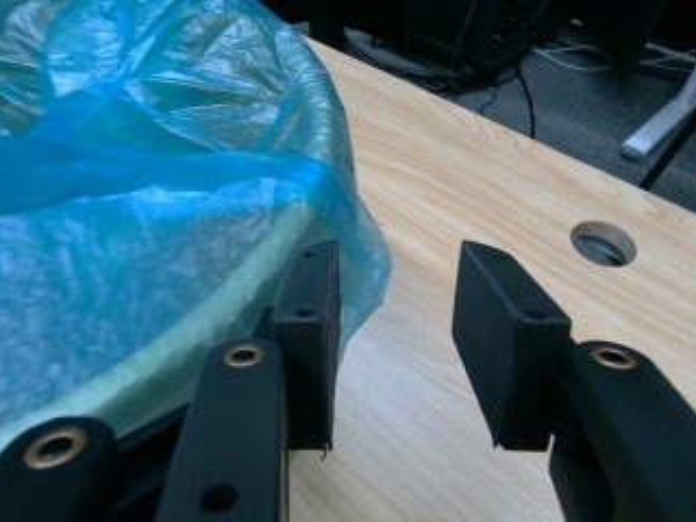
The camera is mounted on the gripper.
Work out how far pixel (x=588, y=96) is from pixel (x=355, y=468). I need it in feet.
approx. 5.6 ft

Work out how far pixel (x=636, y=155) is from pixel (x=668, y=125). I need it in feet.
approx. 0.6 ft

Work out how far pixel (x=540, y=29) is from pixel (x=220, y=366). I need it in feet.
approx. 6.6 ft

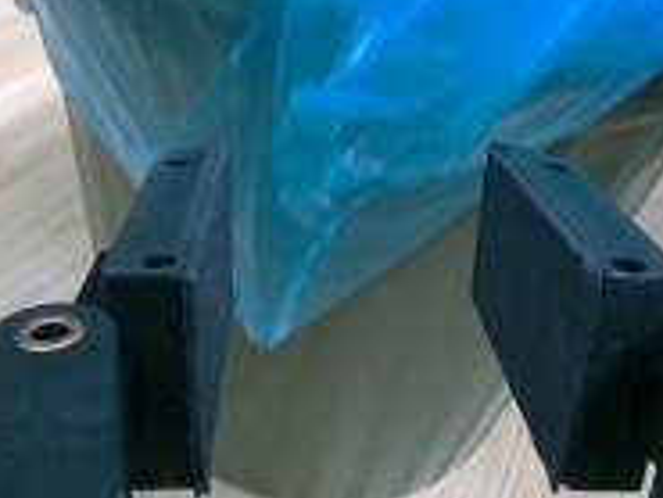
Work out how far pixel (x=327, y=19) is from pixel (x=213, y=87). I need it in feet.
approx. 0.1 ft

Work out how far pixel (x=116, y=26) is from pixel (x=499, y=1). I need it in feet.
approx. 0.2 ft

Work out how far pixel (x=621, y=446) is from pixel (x=560, y=137). I need it in feet.
approx. 0.3 ft

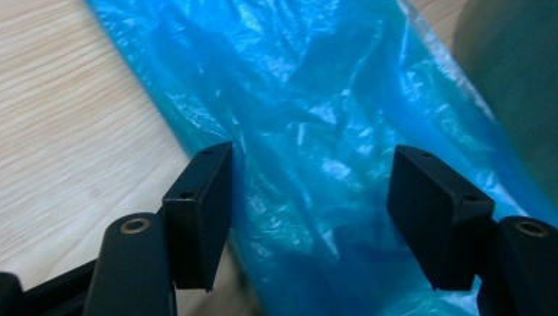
Work out how far pixel (x=159, y=91) is from the crinkled bag @ (x=317, y=130). I need it in feet.
approx. 0.2 ft

Work out how far pixel (x=153, y=202) is from pixel (x=420, y=231). I need it in feet.
approx. 0.3 ft

Work out how far pixel (x=116, y=2) is from pixel (x=299, y=250). I need it in feet.
approx. 0.3 ft

